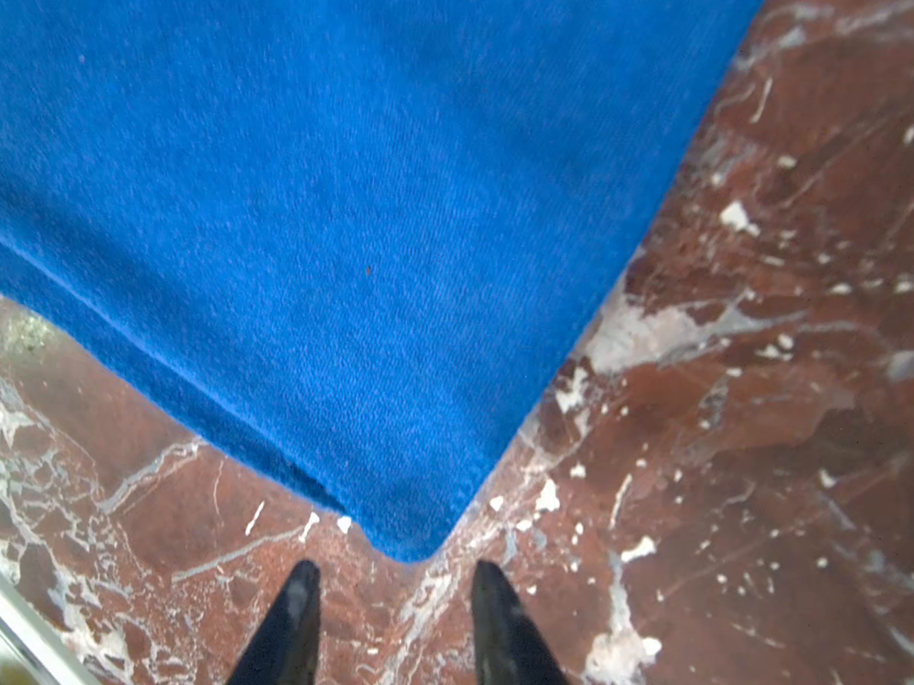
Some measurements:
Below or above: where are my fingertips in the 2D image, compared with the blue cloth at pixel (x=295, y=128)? Below.
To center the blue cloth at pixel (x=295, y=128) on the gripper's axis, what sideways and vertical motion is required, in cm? 2.5 cm left and 6.8 cm up.
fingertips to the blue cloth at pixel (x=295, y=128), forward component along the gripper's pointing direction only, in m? 0.085 m.
